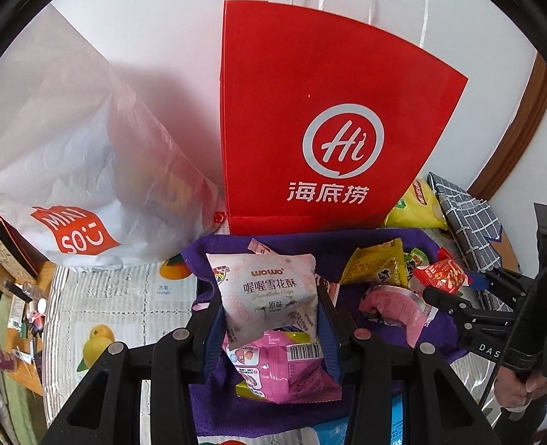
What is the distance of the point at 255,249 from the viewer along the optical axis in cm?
22.7

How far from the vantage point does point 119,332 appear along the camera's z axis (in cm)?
19.3

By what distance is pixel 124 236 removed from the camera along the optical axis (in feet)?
0.594

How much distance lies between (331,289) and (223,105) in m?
0.224

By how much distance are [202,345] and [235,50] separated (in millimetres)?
167

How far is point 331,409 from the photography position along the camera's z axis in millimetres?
153

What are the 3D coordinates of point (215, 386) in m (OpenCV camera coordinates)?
(-0.051, 0.144, 0.156)

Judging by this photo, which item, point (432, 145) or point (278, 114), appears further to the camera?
point (432, 145)

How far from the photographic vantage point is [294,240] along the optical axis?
10.54 inches

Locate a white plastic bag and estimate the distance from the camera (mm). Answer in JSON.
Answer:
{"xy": [92, 170], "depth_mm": 120}

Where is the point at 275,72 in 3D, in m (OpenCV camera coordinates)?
(0.002, -0.109, 0.137)

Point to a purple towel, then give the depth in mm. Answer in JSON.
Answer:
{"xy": [432, 331], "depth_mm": 222}

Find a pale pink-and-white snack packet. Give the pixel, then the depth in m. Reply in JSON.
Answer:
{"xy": [268, 298], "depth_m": 0.098}

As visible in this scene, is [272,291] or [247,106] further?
[247,106]

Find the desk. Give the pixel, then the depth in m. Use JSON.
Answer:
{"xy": [128, 309], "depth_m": 0.213}

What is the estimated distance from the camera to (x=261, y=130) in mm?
177

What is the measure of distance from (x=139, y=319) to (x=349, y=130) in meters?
0.296

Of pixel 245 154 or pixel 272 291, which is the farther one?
pixel 245 154

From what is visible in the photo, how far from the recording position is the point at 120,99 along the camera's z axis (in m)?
0.126

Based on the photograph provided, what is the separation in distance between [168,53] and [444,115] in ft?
0.979

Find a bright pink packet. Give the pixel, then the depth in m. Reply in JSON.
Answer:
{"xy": [293, 375], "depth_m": 0.142}

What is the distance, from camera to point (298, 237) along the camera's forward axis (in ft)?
0.882
